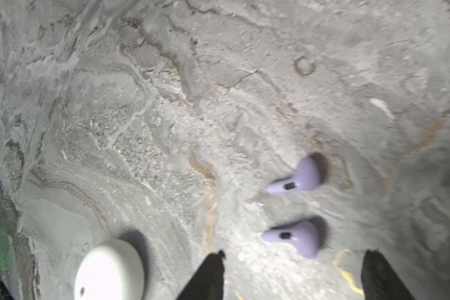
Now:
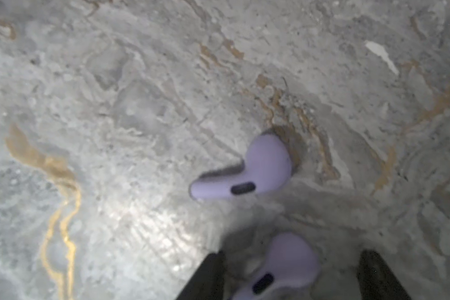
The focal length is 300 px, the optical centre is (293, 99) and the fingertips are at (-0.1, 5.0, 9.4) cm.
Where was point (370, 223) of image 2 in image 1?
[375, 221]
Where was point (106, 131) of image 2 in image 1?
[229, 154]
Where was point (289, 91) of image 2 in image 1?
[323, 132]
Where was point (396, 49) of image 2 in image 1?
[391, 102]
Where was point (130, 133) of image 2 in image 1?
[240, 156]
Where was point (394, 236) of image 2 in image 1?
[391, 232]
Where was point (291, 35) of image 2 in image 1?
[325, 98]
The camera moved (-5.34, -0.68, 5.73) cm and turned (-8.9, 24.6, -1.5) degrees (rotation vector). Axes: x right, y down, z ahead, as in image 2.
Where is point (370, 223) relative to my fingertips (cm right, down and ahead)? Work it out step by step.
Match in image 1: (375, 221)
Lens distortion: small
Corrected for the turn = (375, 221) rotated by (8.9, -24.6, 1.5) degrees = (240, 167)
Parallax in x = 240 - 370 = -130 px
Pixels from centre = 240 - 293 = -53 px
Depth = (focal length * move right - pixels from centre * move ahead) / parallax = (300 * (-5.34) - (-53) * 5.73) / (-130) = (-1602 - (-303.69)) / (-130) = -1298.31 / (-130) = 10.0 cm
Right of the camera ~ 2.6 cm
Down from the camera ~ 3.9 cm
Offset = (right, down, depth) - fingertips = (2.6, 3.9, 10.0) - (-0.1, 5.0, 9.4) = (2.7, -1.1, 0.6) cm
Is that point where the fingertips would close? maybe
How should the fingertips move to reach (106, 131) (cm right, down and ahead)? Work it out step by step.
Match in image 1: (229, 154)
Lens distortion: small
Corrected for the turn = (229, 154) rotated by (8.9, -24.6, 1.5) degrees = (71, 109)
Parallax in x = 71 - 106 = -35 px
Pixels from centre = 71 - 293 = -222 px
Depth = (focal length * move right - pixels from centre * move ahead) / parallax = (300 * (-5.34) - (-222) * 5.73) / (-35) = (-1602 - (-1272.06)) / (-35) = -329.94 / (-35) = 9.4 cm
Right of the camera = (x - centre x) * depth / focal length = (106 - 293) * 9.4 / 300 = -5.9 cm
Down from the camera = (y - centre y) * depth / focal length = (131 - 99) * 9.4 / 300 = 1.0 cm
Offset = (right, down, depth) - fingertips = (-5.9, 1.0, 9.4) - (-0.1, 5.0, 9.4) = (-5.8, -4.0, 0.0) cm
Is that point where the fingertips would close? no
